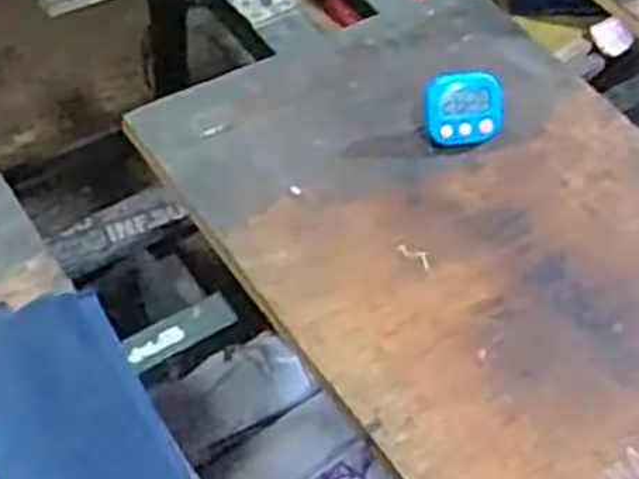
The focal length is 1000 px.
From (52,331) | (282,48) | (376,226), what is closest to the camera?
(52,331)

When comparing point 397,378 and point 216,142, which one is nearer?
point 397,378

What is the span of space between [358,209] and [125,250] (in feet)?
3.304

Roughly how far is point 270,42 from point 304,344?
14.13 inches

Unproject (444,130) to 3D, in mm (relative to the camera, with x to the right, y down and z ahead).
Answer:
(110, -96, 873)

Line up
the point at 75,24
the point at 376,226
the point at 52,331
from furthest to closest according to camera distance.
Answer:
1. the point at 75,24
2. the point at 376,226
3. the point at 52,331

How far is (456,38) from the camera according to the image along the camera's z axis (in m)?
0.997

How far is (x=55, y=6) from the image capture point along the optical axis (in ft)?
3.244

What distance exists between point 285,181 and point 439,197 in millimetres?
132

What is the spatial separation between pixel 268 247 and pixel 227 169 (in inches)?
3.10

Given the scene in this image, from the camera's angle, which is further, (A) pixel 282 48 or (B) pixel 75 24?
(B) pixel 75 24

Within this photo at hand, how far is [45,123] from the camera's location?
2.116m

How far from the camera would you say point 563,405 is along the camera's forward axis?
0.744 meters

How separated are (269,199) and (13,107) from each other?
151.6 centimetres

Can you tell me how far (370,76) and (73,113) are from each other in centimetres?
135.6

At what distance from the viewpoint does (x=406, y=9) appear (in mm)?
1053

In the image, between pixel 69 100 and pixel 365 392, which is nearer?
pixel 365 392

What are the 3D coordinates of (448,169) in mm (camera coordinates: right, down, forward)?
(112, -61, 864)

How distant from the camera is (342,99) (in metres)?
0.917

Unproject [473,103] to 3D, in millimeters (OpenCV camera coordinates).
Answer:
(135, -119, 864)

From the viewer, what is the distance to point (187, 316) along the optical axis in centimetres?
85.4

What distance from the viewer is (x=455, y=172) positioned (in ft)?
2.830

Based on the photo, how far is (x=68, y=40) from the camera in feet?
7.136
